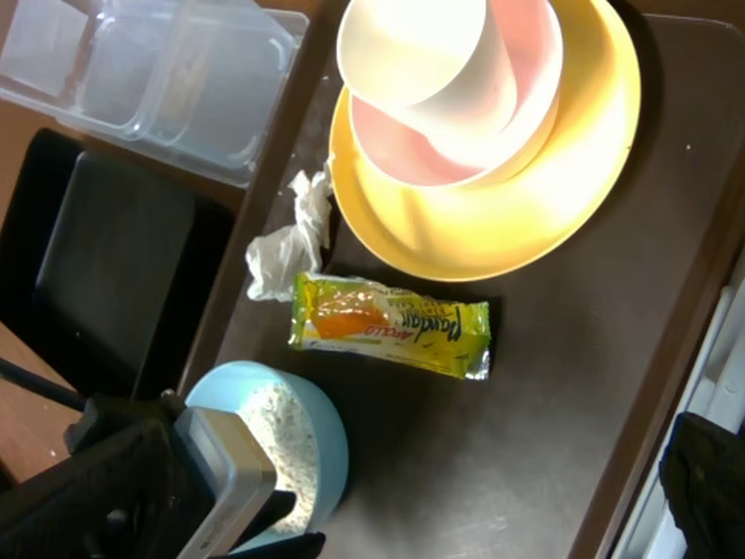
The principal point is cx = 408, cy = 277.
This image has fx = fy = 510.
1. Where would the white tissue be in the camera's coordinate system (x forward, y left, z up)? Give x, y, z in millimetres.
(325, 80, 15)
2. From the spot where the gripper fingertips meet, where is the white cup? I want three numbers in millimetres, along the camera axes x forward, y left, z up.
(136, -6, 141)
